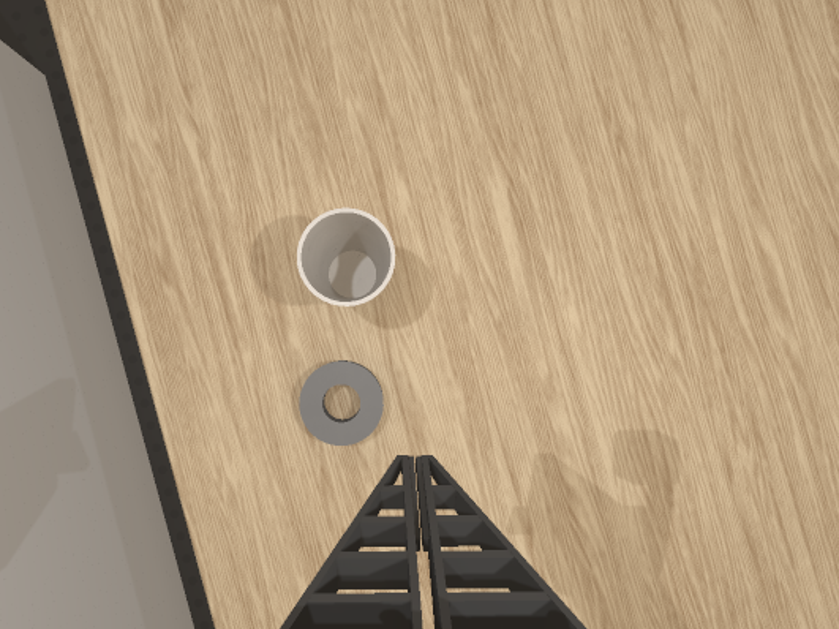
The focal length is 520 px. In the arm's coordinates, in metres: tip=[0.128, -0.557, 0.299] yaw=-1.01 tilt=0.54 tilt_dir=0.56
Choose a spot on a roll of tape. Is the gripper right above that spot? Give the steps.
Roll of tape: at (331, 424)
Going straight down, the gripper lands at: (389, 379)
Error right in the image ≈ -0.048 m
Error up in the image ≈ -0.036 m
Image right, in the arm's axes = (cos(yaw), sin(yaw)) = (cos(-1.01), sin(-1.01)) = (0.532, -0.847)
Image up, in the arm's axes = (-sin(yaw), cos(yaw)) = (0.847, 0.532)
Move = error right × image right + error up × image up = -0.048 × (0.532, -0.847) + (-0.036) × (0.847, 0.532) = (-0.056, 0.022) m
New position = tip + move = (0.128, -0.557) + (-0.056, 0.022) = (0.072, -0.535) m
Distance to move = √((-0.056)² + 0.022²) = 0.060 m
Lined up (within 0.02 m)? 0.060 ≥ 0.02, so no
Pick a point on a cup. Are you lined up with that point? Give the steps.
Cup: at (345, 256)
Going straight down, the gripper lands at: (389, 379)
Error right in the image ≈ -0.038 m
Error up in the image ≈ 0.107 m
Image right, in the arm's axes = (cos(yaw), sin(yaw)) = (cos(-1.01), sin(-1.01)) = (0.532, -0.847)
Image up, in the arm's axes = (-sin(yaw), cos(yaw)) = (0.847, 0.532)
Move = error right × image right + error up × image up = -0.038 × (0.532, -0.847) + 0.107 × (0.847, 0.532) = (0.070, 0.089) m
New position = tip + move = (0.128, -0.557) + (0.070, 0.089) = (0.198, -0.468) m
Distance to move = √(0.070² + 0.089²) = 0.113 m
Lined up (within 0.02 m)? 0.113 ≥ 0.02, so no
